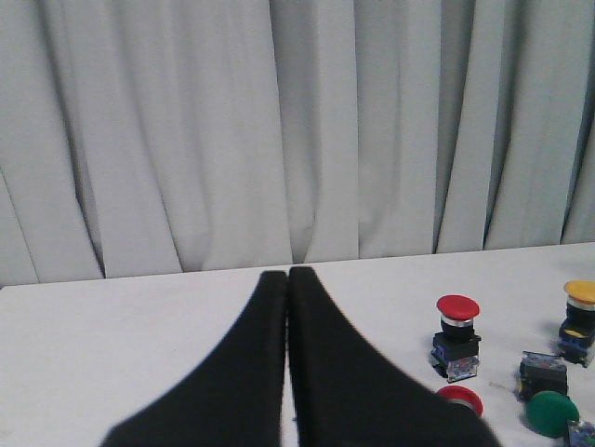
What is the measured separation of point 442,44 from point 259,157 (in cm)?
28.9

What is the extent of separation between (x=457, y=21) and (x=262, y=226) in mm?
382

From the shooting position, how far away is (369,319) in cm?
58.2

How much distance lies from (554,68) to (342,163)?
312 millimetres

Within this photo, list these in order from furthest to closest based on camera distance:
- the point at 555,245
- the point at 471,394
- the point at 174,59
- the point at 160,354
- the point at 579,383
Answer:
the point at 555,245 > the point at 174,59 > the point at 160,354 > the point at 579,383 > the point at 471,394

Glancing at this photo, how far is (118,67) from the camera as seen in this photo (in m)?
0.572

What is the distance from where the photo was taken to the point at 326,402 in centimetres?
6.4

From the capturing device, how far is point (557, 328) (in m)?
0.559

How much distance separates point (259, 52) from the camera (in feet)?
1.880

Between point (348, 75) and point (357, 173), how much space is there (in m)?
0.136

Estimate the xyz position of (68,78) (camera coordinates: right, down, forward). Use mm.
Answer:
(-286, -155, 573)

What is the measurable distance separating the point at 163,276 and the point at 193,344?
190mm

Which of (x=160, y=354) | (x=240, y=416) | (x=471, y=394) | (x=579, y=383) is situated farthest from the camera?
(x=160, y=354)

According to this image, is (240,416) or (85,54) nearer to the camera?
(240,416)

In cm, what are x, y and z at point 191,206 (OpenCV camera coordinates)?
(-15.4, 0.5, 65.5)

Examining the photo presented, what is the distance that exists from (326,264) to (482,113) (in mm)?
309

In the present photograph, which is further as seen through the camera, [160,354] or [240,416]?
[160,354]

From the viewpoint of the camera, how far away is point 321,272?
0.702m

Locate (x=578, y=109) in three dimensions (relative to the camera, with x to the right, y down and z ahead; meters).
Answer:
(0.395, -0.131, 0.647)

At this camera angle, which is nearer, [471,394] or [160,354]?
[471,394]

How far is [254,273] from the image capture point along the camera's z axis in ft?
2.291

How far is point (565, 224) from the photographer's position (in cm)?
73.3

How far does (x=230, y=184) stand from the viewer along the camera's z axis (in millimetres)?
634
